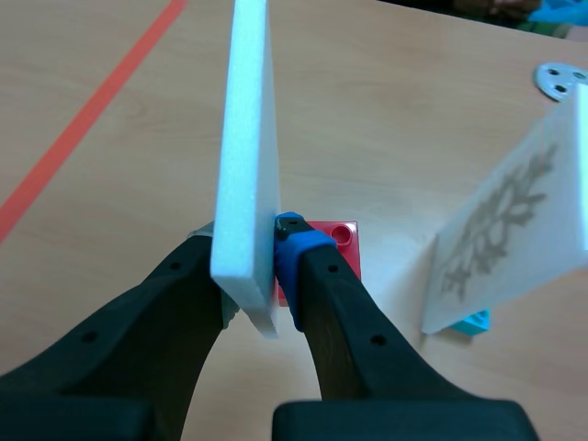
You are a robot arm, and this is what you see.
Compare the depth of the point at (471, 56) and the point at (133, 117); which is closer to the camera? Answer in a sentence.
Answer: The point at (133, 117) is closer.
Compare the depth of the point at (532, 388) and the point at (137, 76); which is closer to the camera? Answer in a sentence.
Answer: The point at (532, 388) is closer.
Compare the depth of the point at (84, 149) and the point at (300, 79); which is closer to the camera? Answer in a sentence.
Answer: The point at (84, 149) is closer.
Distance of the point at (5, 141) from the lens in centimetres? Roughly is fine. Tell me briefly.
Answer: About 32 cm.
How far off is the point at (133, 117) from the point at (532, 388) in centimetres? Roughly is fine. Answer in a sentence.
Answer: I get 40 cm.
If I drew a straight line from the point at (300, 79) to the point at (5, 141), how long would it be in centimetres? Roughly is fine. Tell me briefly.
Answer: Roughly 29 cm in a straight line.
